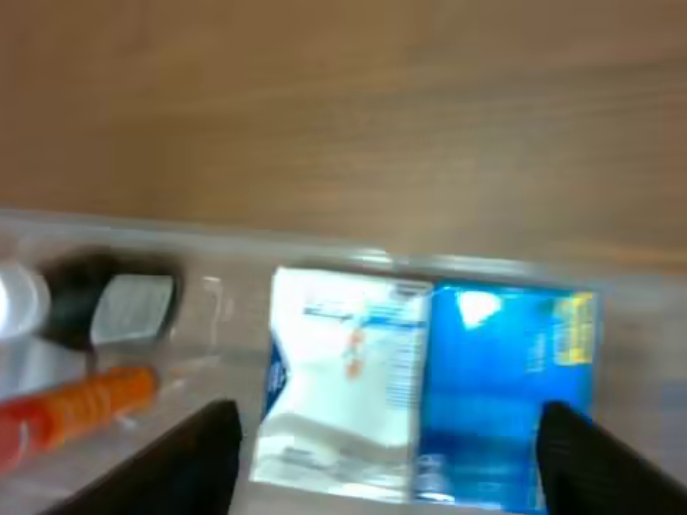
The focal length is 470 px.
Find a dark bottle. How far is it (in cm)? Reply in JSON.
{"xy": [85, 287], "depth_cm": 21.2}
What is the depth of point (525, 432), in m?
0.223
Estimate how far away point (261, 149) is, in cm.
28.3
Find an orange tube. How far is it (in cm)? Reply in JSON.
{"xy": [43, 416], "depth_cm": 19.9}
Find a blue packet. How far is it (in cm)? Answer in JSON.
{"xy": [502, 375], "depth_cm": 22.6}
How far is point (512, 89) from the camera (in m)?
0.273
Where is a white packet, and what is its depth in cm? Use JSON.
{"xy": [343, 375], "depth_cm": 22.8}
